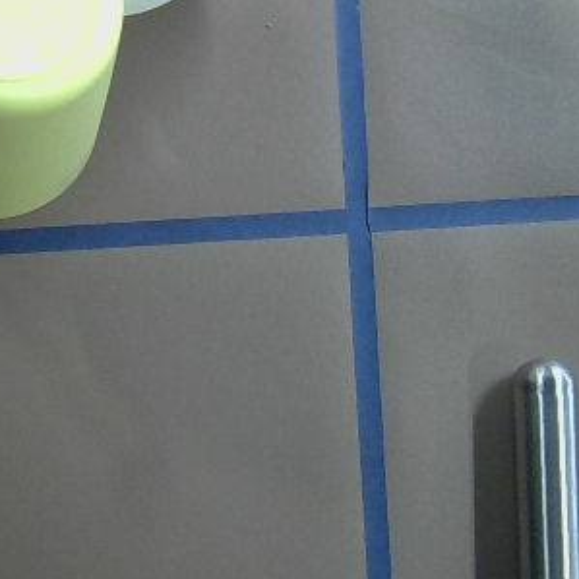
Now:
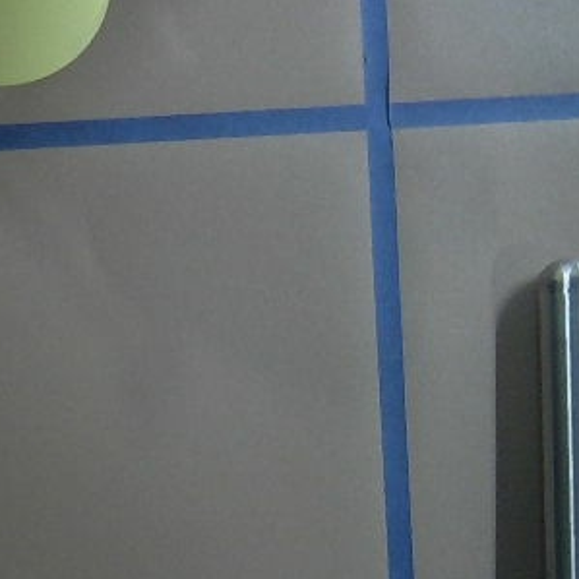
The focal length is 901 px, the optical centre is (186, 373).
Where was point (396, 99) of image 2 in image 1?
[374, 203]
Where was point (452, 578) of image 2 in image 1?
out of view
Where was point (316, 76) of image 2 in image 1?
[298, 182]
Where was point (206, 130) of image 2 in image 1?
[192, 234]
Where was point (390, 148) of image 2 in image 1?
[369, 250]
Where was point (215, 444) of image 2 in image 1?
[203, 536]
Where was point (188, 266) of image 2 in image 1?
[176, 365]
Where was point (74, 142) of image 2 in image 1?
[65, 246]
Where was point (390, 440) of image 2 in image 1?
[372, 532]
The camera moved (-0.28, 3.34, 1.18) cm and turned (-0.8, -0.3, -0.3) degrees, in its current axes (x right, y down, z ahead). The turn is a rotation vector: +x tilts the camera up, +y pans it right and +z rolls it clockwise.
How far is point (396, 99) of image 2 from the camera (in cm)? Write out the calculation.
Match in image 1: (374, 203)
Lens distortion: small
Without the rotation = (374, 203) rotated by (0.8, 0.3, 0.3) degrees = (380, 191)
Shift in y = 191 - 99 = 92 px
Pixels from centre = 191 - 373 = -182 px
Depth = (focal length · move down - pixels from centre · move ahead) / shift = (901 · 3.34 - (-182) · 1.18) / 92 = (3009.34 - (-214.76)) / 92 = 3224.1 / 92 = 35.0 cm
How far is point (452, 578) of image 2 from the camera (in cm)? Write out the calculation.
Match in image 1: out of view, so can't triangulate
Estimated depth ≈ 35.6 cm
